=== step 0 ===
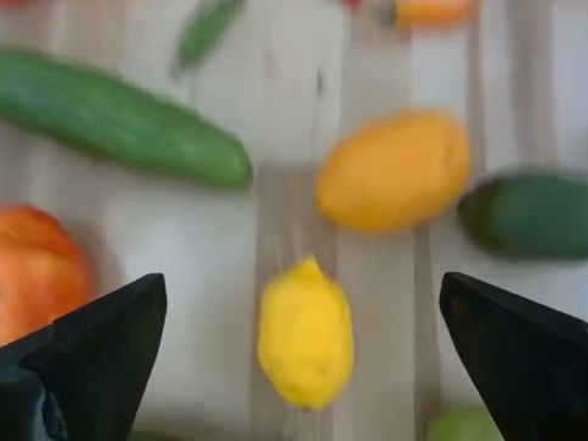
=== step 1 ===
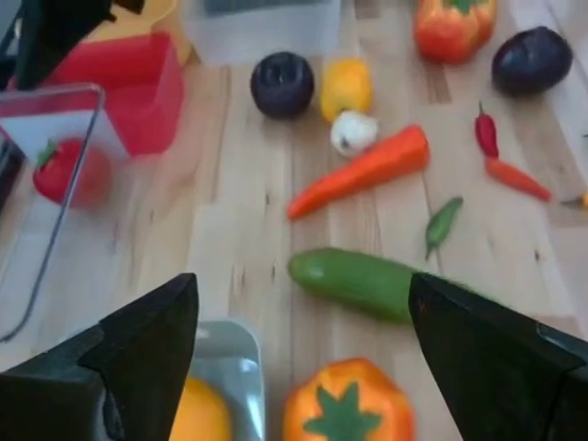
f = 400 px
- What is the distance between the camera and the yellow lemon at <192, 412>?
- It's roughly 0.244 metres from the lens.
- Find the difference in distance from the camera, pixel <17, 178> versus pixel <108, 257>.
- Estimated 0.065 metres.
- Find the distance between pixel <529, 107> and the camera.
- About 0.407 metres from the camera.
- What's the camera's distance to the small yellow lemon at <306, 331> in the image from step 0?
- It's 0.167 metres away.
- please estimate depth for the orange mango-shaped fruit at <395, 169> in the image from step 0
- Approximately 0.187 metres.
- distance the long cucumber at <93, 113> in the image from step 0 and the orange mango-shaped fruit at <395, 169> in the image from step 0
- approx 0.149 metres
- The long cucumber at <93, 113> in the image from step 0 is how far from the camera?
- Its depth is about 0.190 metres.
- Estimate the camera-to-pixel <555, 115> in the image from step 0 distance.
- Maybe 0.246 metres.
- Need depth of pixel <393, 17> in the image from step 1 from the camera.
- About 0.502 metres from the camera.
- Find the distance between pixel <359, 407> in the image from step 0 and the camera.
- Pixel <359, 407> in the image from step 0 sits about 0.215 metres away.
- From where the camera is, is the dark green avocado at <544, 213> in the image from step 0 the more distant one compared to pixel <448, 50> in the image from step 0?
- no
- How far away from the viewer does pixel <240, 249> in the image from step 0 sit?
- Around 0.222 metres.
